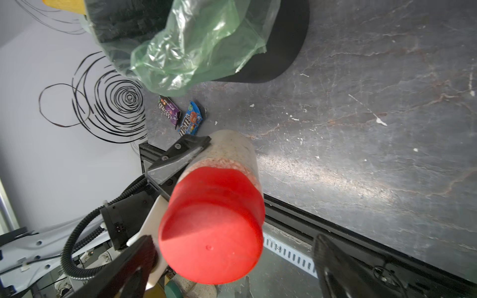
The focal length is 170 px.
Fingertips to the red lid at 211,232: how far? ~15 mm.
